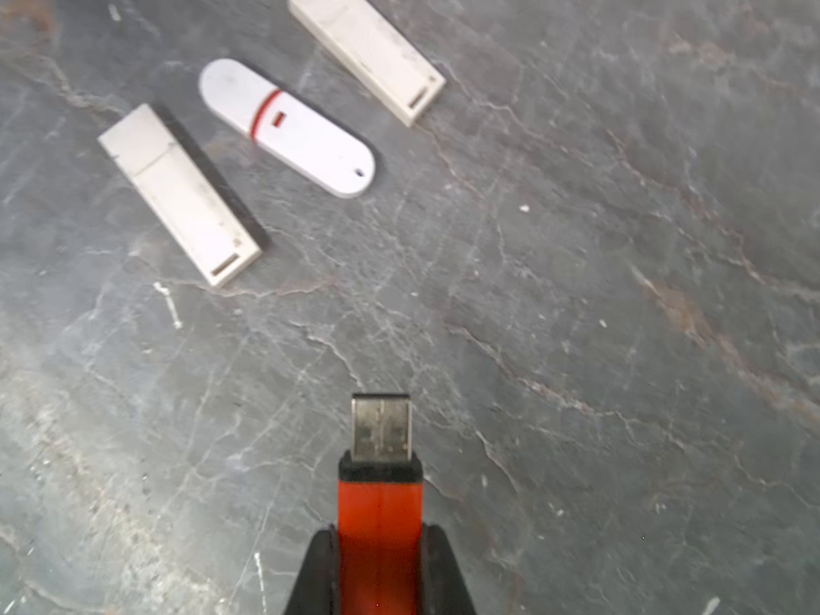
How far back from the lens is the white rectangular usb drive located at (140, 145) in millimeters? No need to be exact. Spell it out.
Answer:
one hundred forty millimetres
how wide would u say the white rectangular usb drive located at (140, 145) is
Measure in millimeters. No need to be exact. Spell it out.
Answer:
eighteen millimetres
Please report the distance between the lens and the red usb drive located at (382, 478). Measure in millimeters. No need to be exact. Spell it out.
Answer:
eighty-seven millimetres
What is the real-world size of the white rectangular usb drive located at (140, 145) at its longest in millimeters? No need to be exact. Spell it out.
Answer:
fifty-seven millimetres
